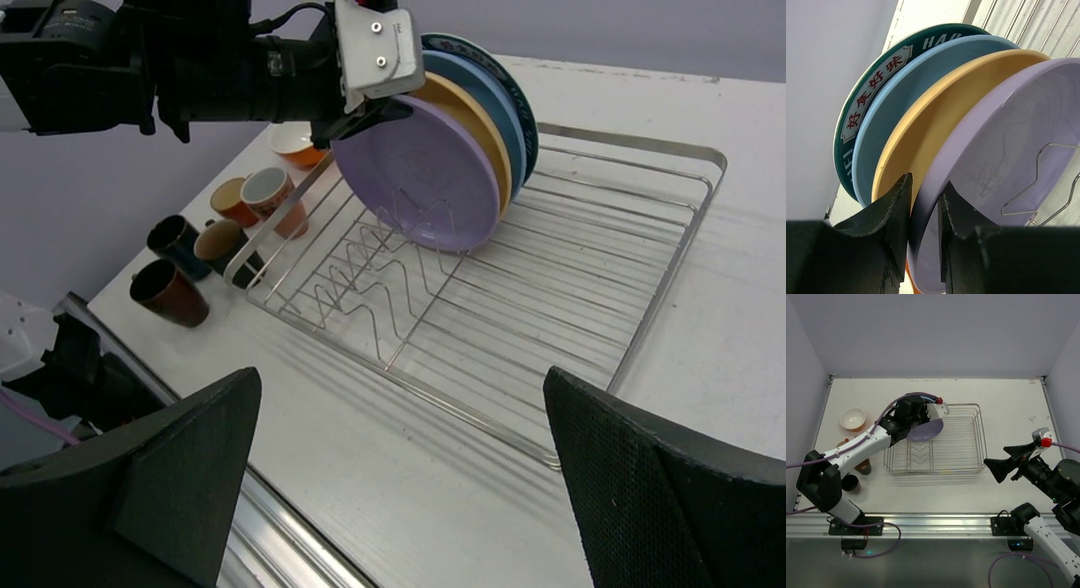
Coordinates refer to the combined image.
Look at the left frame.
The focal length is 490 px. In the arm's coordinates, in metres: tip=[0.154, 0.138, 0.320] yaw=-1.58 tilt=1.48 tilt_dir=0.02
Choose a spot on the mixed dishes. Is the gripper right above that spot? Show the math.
Mixed dishes: pixel (424, 172)
Spot straight below the gripper: (523, 525)
Error right in the image ≈ -0.043 m
Error up in the image ≈ 0.328 m
Image right, in the arm's axes = (cos(yaw), sin(yaw)) = (cos(-1.58), sin(-1.58)) = (-0.009, -1.000)
Image up, in the arm's axes = (-sin(yaw), cos(yaw)) = (1.000, -0.009)
Move = error right × image right + error up × image up = -0.043 × (-0.009, -1.000) + 0.328 × (1.000, -0.009) = (0.328, 0.040) m
Target = tip + move = (0.154, 0.138) + (0.328, 0.040) = (0.482, 0.178) m
Distance to move = √(0.328² + 0.040²) = 0.330 m
Lined up (within 0.02 m)? 0.330 ≥ 0.02, so no
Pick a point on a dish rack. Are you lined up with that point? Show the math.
Dish rack: pixel (577, 282)
Spot straight below the gripper: (523, 525)
Error right in the image ≈ 0.088 m
Error up in the image ≈ 0.229 m
Image right, in the arm's axes = (cos(yaw), sin(yaw)) = (cos(-1.58), sin(-1.58)) = (-0.009, -1.000)
Image up, in the arm's axes = (-sin(yaw), cos(yaw)) = (1.000, -0.009)
Move = error right × image right + error up × image up = 0.088 × (-0.009, -1.000) + 0.229 × (1.000, -0.009) = (0.228, -0.090) m
Target = tip + move = (0.154, 0.138) + (0.228, -0.090) = (0.382, 0.048) m
Distance to move = √(0.228² + (-0.090)²) = 0.245 m
Lined up (within 0.02 m)? 0.245 ≥ 0.02, so no
